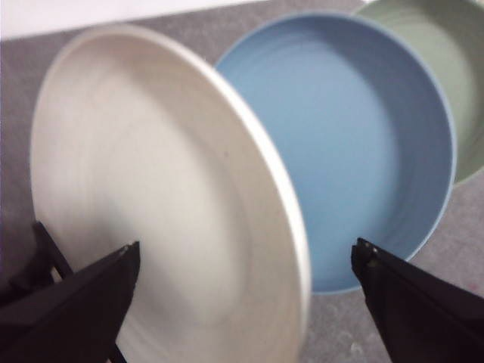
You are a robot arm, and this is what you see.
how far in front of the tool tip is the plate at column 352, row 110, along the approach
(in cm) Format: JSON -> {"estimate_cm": 13.7}
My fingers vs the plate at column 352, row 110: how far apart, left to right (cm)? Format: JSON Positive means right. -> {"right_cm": 7.6}
